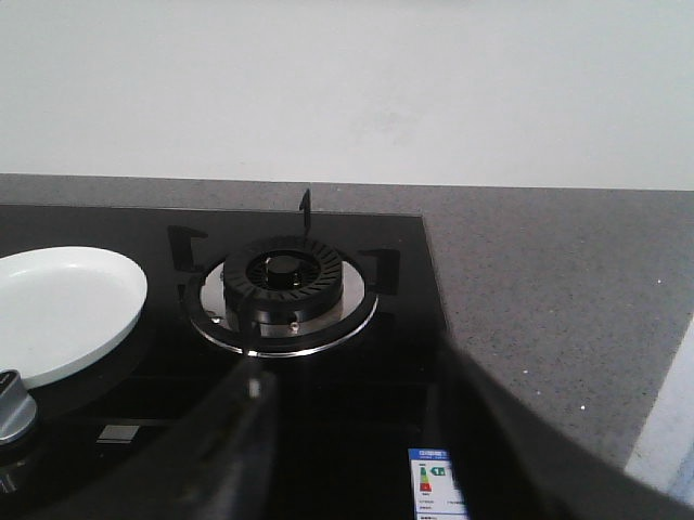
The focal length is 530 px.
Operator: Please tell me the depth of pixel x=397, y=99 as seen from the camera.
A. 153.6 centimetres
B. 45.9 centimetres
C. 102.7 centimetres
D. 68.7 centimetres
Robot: D
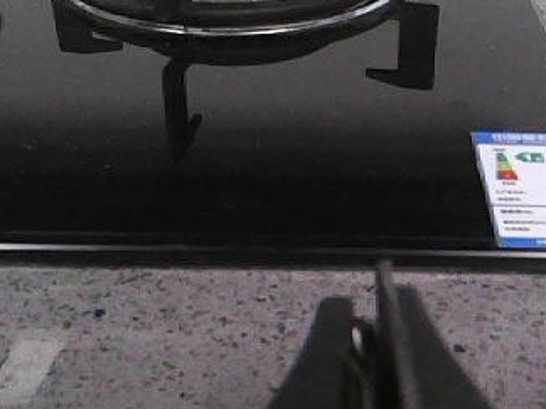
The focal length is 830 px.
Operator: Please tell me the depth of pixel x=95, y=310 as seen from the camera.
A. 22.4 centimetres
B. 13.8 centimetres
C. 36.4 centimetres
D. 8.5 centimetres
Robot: A
